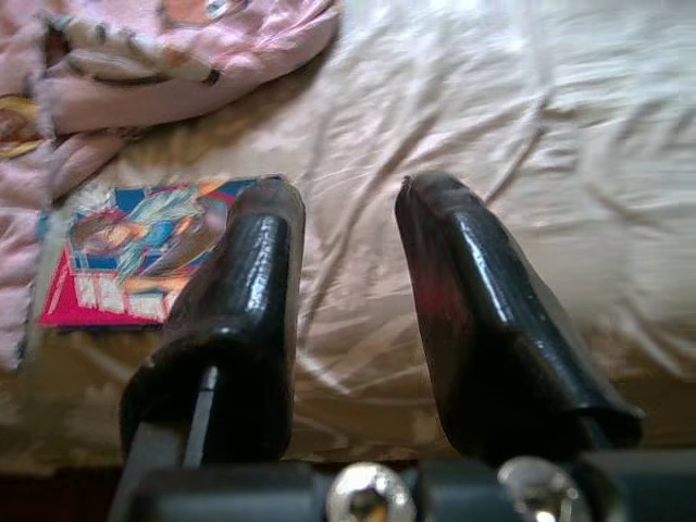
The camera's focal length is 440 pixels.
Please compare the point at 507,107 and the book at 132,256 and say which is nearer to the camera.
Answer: the book at 132,256
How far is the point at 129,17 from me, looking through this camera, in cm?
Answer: 57.2 cm
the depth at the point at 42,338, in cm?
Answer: 36.0 cm
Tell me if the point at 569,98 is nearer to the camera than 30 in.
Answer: yep
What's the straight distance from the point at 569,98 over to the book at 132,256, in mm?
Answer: 492 mm
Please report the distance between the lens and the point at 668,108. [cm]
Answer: 47.5 cm
